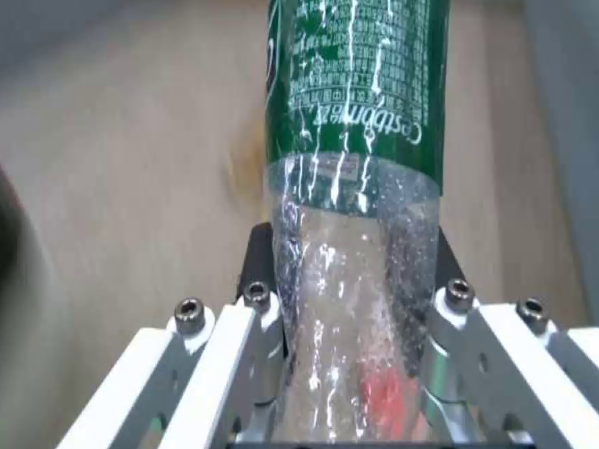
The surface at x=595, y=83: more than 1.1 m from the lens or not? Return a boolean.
False
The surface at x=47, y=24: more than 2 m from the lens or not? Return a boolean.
False
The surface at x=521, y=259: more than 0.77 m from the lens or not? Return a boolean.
False
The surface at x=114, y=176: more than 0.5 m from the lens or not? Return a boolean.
True
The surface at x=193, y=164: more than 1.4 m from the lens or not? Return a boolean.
False
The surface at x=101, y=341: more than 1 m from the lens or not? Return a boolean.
False
